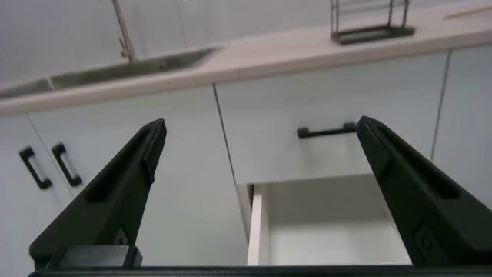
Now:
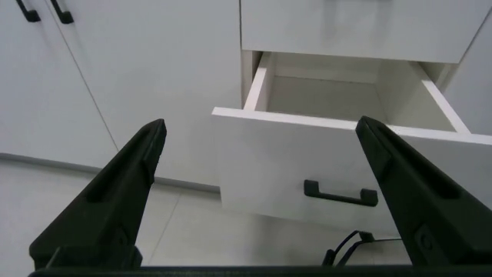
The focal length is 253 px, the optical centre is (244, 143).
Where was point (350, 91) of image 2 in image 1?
[342, 188]
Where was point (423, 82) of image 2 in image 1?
hidden
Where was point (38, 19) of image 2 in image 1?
[50, 185]
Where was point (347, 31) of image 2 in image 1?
[325, 157]
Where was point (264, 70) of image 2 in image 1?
[260, 196]
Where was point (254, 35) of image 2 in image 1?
[245, 171]
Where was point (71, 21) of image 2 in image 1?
[80, 182]
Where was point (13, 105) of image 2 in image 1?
[15, 261]
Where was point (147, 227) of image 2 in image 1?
out of view
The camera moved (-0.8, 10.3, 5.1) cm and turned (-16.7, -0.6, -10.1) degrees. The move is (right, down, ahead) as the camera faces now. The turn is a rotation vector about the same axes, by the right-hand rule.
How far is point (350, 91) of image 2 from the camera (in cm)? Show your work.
Match in image 1: (342, 188)
Lens distortion: small
With the camera's turn undone = (342, 188) rotated by (16.7, 0.6, 10.1) degrees = (340, 131)
Shift in y = 131 - 91 = 40 px
Pixels from centre = 131 - 143 = -12 px
Depth = (focal length * move down - pixels from centre * move ahead) / shift = (253 * 10.3 - (-12) * 5.1) / 40 = (2605.9 - (-61.2)) / 40 = 2667.1 / 40 = 66.7 cm
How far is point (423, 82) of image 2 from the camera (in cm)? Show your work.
Match in image 1: hidden, so can't triangulate
Depth by eye ~ 45.1 cm
